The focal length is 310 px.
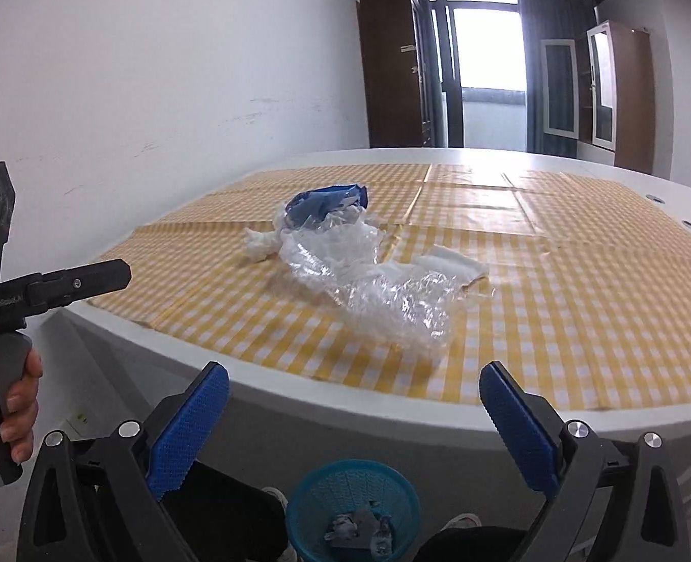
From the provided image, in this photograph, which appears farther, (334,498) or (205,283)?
(334,498)

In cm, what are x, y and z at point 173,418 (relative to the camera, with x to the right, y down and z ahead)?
(-5.0, 3.9, 7.4)

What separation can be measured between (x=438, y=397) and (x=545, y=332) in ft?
0.36

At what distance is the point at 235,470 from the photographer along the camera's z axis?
82.4 centimetres

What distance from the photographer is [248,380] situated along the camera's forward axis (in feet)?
0.68

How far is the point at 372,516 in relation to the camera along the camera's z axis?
0.62 meters

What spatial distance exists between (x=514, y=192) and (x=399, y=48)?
213.3 cm

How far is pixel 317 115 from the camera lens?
157.9cm

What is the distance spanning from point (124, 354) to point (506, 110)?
153.54 inches

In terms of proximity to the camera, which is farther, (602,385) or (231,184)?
(231,184)

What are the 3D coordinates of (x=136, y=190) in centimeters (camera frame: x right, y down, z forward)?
(-56.9, -24.4, 68.5)

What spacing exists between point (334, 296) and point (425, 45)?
3069 millimetres

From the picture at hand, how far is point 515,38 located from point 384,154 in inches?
122.11

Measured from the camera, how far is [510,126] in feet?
9.62

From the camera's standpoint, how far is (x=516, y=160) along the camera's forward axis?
0.85 metres

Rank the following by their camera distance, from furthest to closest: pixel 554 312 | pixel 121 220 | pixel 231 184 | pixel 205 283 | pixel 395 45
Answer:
pixel 395 45, pixel 231 184, pixel 121 220, pixel 205 283, pixel 554 312

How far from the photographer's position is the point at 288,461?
2.800 feet

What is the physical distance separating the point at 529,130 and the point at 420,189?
10.104 feet

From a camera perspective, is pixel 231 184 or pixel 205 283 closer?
pixel 205 283

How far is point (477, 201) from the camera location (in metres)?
0.50

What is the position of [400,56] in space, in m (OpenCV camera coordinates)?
(0.413, -1.749, 1.952)

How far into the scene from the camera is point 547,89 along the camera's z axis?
2.23 m

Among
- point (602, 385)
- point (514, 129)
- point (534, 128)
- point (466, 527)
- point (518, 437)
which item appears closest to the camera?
point (518, 437)
